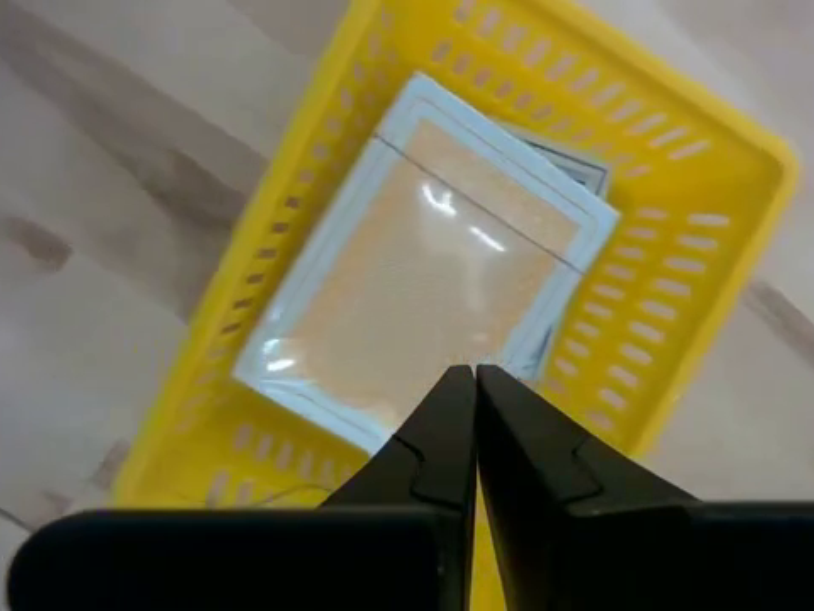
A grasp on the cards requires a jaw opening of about 7 centimeters.
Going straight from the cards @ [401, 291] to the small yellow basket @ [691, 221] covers 9 centimeters.
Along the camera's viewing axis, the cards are 14 centimeters out.
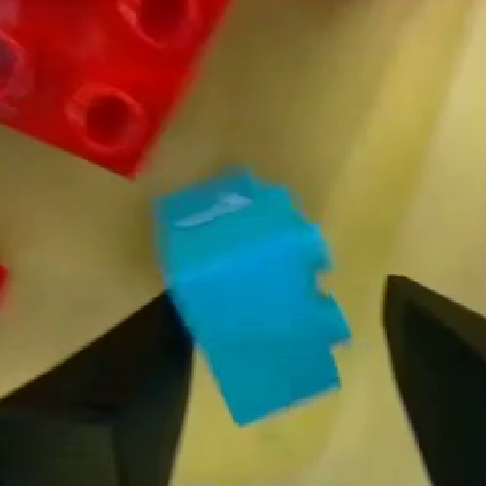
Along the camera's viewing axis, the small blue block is 8 centimeters out.
